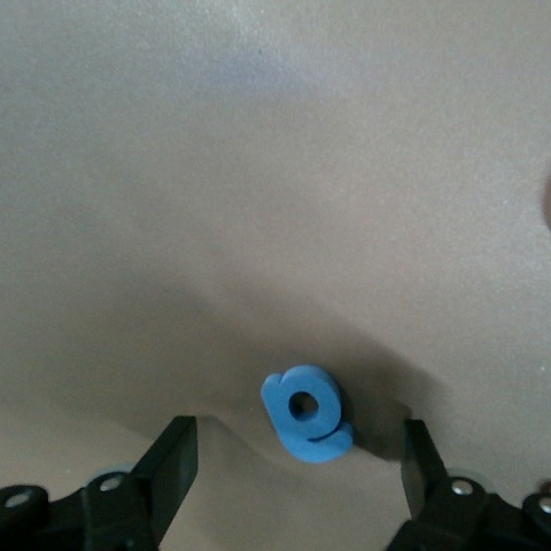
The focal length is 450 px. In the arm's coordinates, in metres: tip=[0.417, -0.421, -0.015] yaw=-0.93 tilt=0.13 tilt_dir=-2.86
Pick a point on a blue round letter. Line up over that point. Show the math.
Blue round letter: at (307, 412)
Going straight down, the gripper lands at: (299, 448)
Offset right in the picture: about 0.004 m
Offset up in the picture: about 0.021 m
Picture right, in the arm's axes = (cos(yaw), sin(yaw)) = (cos(-0.93), sin(-0.93)) = (0.598, -0.802)
Picture up, in the arm's axes = (-sin(yaw), cos(yaw)) = (0.802, 0.598)
Move = offset right * picture right + offset up * picture up = 0.004 * (0.598, -0.802) + 0.021 * (0.802, 0.598) = (0.019, 0.009) m
Target = tip + move = (0.417, -0.421) + (0.019, 0.009) = (0.436, -0.412) m
Length of the move = sqrt(0.019^2 + 0.009^2) = 0.021 m
Lined up before the move (within 0.02 m)? 0.021 >= 0.02, so no
